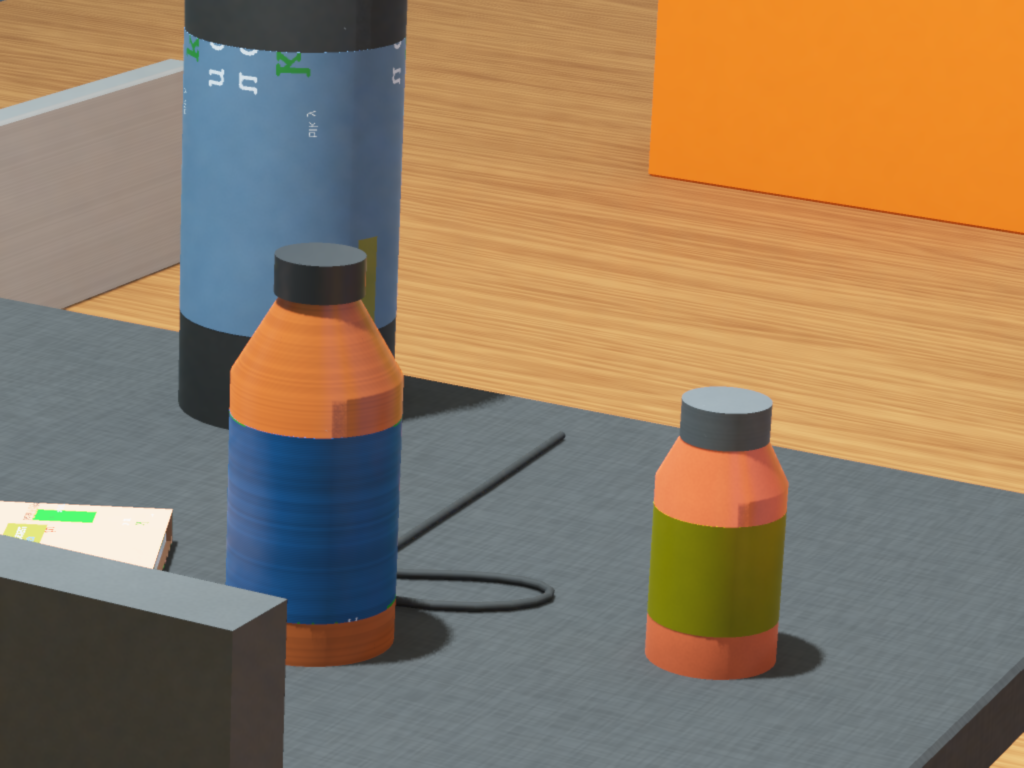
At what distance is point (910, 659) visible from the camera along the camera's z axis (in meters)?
1.15

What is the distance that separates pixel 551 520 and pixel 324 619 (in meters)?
0.17

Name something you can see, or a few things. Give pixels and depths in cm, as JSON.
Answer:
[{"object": "bottle", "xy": [718, 540], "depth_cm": 111.2}]

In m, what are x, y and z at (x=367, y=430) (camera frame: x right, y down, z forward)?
(-0.047, 0.015, 1.104)

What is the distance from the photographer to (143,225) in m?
3.86

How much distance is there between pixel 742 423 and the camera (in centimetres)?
110.9

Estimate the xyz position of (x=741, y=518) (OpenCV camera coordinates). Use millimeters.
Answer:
(75, 44, 1111)

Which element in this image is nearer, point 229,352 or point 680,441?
point 680,441

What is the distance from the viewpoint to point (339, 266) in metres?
1.10

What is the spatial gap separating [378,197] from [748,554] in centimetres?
29.4

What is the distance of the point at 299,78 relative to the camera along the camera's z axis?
51.71 inches

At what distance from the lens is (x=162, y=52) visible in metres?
5.10

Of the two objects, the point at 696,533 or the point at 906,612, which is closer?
the point at 696,533

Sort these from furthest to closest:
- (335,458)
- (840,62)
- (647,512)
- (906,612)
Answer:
(840,62) > (647,512) > (906,612) > (335,458)

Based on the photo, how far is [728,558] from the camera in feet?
3.66

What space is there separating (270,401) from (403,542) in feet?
0.50

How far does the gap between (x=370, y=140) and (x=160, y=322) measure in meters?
2.40

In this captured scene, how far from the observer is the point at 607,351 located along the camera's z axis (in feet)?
12.09
